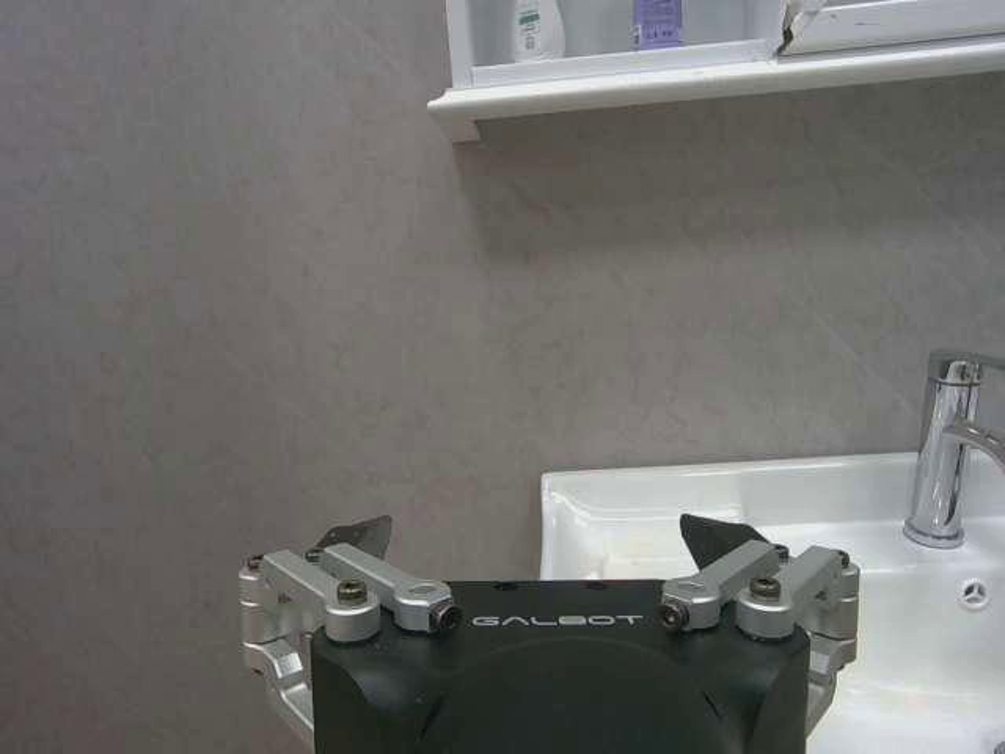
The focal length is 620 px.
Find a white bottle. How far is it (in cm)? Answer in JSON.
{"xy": [539, 30], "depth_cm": 53.6}
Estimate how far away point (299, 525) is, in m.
0.743
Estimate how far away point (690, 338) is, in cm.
66.8
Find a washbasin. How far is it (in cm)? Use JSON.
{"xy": [922, 687], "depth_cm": 56.3}
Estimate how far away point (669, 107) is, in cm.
61.6
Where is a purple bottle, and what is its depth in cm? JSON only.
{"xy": [650, 27], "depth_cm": 53.5}
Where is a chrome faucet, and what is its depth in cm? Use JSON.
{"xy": [950, 432], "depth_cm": 57.9}
